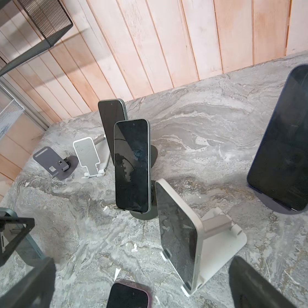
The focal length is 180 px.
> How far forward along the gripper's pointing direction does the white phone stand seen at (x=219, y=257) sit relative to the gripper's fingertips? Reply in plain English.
11.3 centimetres more.
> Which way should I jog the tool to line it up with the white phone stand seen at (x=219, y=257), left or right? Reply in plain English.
Right, no doubt.
